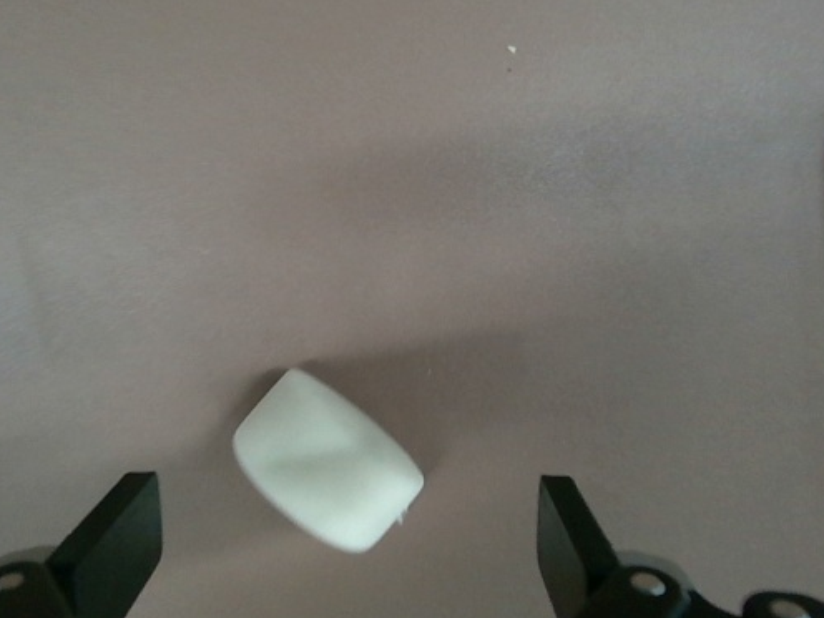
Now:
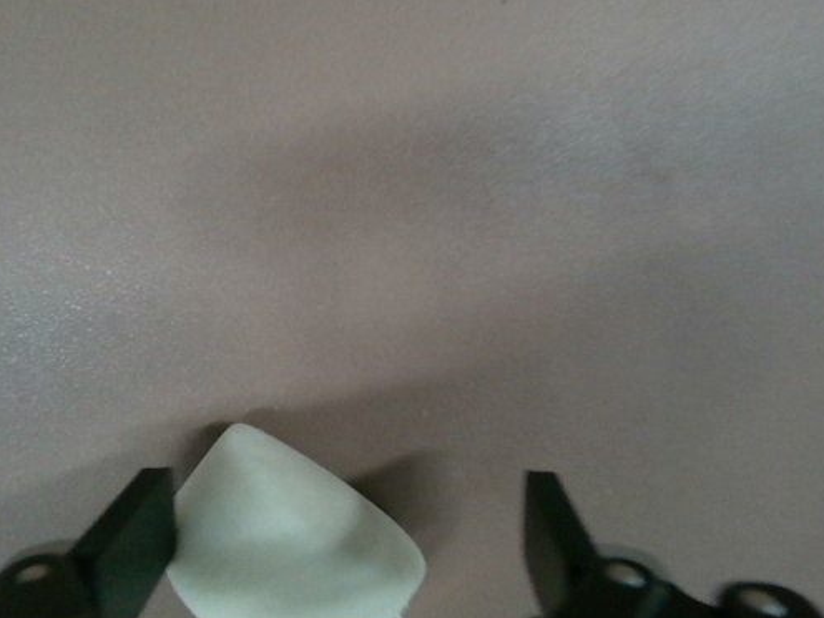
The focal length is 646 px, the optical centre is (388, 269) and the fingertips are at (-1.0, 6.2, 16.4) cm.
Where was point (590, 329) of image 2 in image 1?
[557, 319]
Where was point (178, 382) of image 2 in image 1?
[250, 337]
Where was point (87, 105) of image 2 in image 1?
[195, 128]
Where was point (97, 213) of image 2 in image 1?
[199, 208]
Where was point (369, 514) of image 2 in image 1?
[385, 442]
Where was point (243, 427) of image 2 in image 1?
[299, 371]
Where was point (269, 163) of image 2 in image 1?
[327, 179]
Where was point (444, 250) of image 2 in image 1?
[452, 251]
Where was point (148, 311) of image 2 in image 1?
[232, 282]
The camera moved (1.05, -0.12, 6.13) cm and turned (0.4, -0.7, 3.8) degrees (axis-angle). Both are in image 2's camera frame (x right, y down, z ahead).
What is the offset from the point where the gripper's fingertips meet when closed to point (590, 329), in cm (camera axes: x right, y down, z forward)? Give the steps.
Same point in image 1: (557, 319)
Lens distortion: small, but the point shifts too little to triangulate reliably
Estimated depth ~ 18.6 cm
Right of the camera = (x - centre x) * depth / focal length = (590 - 388) * 18.6 / 646 = 5.8 cm
Down from the camera = (y - centre y) * depth / focal length = (329 - 269) * 18.6 / 646 = 1.7 cm
From the fingertips = (right, down, depth) - fingertips = (5.8, 1.7, 18.6) - (-1.0, 6.2, 16.4) = (6.8, -4.5, 2.2) cm
Between the fingers? no
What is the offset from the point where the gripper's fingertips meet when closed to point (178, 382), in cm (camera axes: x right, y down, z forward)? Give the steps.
Same point in image 1: (250, 337)
Lens distortion: small
Corrected for the turn = (250, 337) rotated by (-0.4, 0.7, -3.8) degrees = (263, 350)
Shift in x = 263 - 178 = 85 px
Pixels from centre = 263 - 388 = -125 px
Depth = (focal length * move right - pixels from centre * move ahead) / shift = (646 * 1.05 - (-125) * 6.13) / 85 = (678.3 - (-766.25)) / 85 = 1444.55 / 85 = 17.0 cm
Right of the camera = (x - centre x) * depth / focal length = (178 - 388) * 17.0 / 646 = -5.5 cm
Down from the camera = (y - centre y) * depth / focal length = (382 - 269) * 17.0 / 646 = 3.0 cm
From the fingertips = (right, down, depth) - fingertips = (-5.5, 3.0, 17.0) - (-1.0, 6.2, 16.4) = (-4.5, -3.2, 0.6) cm
Between the fingers? no
